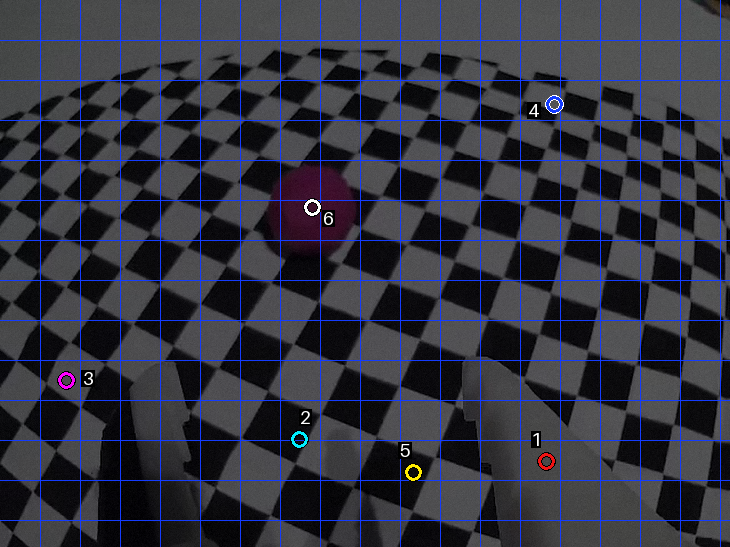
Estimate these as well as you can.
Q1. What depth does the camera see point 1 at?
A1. around 8.2cm

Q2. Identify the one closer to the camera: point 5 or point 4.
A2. point 5

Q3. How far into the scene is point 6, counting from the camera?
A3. around 22.2cm

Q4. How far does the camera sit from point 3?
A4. around 19.8cm

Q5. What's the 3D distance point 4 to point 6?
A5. around 16.3cm

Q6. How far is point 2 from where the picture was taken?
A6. around 19.7cm

